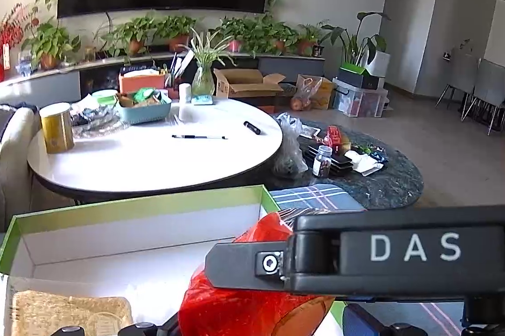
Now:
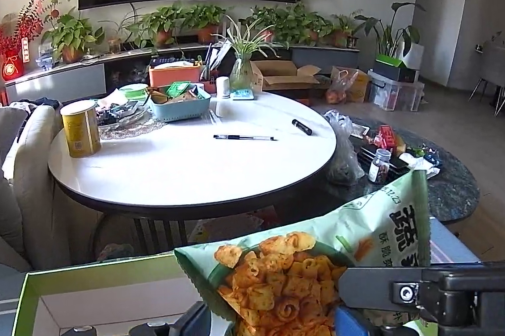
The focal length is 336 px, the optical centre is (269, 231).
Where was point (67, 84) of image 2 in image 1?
[44, 90]
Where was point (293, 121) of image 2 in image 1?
[245, 123]
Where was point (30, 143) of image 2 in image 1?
[13, 140]
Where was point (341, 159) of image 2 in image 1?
[286, 156]
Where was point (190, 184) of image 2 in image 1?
[148, 175]
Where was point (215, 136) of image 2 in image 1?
[173, 135]
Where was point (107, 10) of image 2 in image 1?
[84, 20]
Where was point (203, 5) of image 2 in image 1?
[174, 16]
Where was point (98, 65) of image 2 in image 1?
[73, 73]
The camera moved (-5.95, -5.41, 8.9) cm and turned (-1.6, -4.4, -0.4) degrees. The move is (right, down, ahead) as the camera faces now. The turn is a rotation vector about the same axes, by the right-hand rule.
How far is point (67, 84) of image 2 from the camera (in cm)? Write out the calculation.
Match in image 1: (44, 90)
Lens distortion: too large to triangulate
Depth ~ 165.9 cm
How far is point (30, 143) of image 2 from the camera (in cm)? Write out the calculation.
Match in image 1: (13, 140)
Lens distortion: too large to triangulate
Depth ~ 54.3 cm
